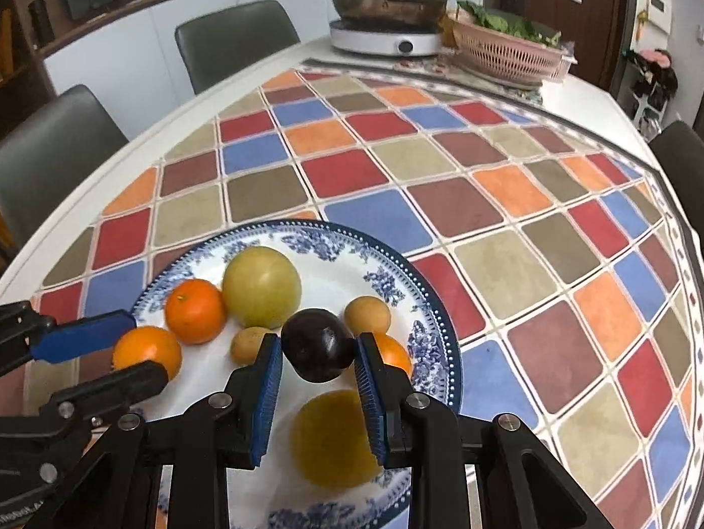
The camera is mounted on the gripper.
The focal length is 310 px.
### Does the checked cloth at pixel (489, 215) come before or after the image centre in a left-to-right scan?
After

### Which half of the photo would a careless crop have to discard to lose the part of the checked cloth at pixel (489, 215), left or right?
Right

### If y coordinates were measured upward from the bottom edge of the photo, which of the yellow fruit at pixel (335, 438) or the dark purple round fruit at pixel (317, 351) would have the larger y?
The dark purple round fruit

